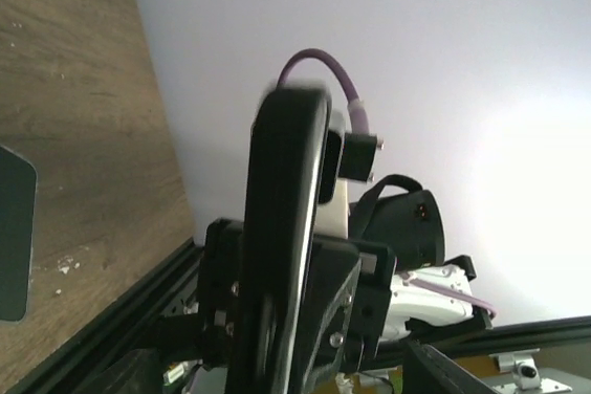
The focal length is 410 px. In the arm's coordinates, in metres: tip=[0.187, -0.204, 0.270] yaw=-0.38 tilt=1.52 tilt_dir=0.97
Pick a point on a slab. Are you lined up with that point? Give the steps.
Slab: pixel (276, 281)
Going straight down, the gripper lands: left of the image
Offset right in the image ≈ -0.027 m (measured in the arm's xy plane; from this camera angle, the point appears right of the landing spot)
Offset up in the image ≈ 0.002 m
Image right, in the arm's axes = (cos(yaw), sin(yaw)) = (cos(-0.38), sin(-0.38)) = (0.929, -0.371)
Image up, in the arm's axes = (-sin(yaw), cos(yaw)) = (0.371, 0.929)
Move = offset right × image right + offset up × image up = -0.027 × (0.929, -0.371) + 0.002 × (0.371, 0.929) = (-0.024, 0.012) m
New position = tip + move = (0.187, -0.204) + (-0.024, 0.012) = (0.163, -0.192) m
Length of the move = √((-0.024)² + 0.012²) = 0.027 m
Lined up (within 0.02 m)? 0.027 ≥ 0.02, so no
